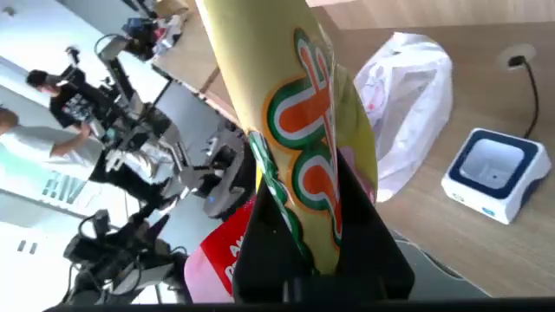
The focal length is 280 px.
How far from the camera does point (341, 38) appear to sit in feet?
2.827

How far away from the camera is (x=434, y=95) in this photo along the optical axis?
52.4 centimetres

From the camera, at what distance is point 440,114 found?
1.748 feet

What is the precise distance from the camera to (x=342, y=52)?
83.2 cm
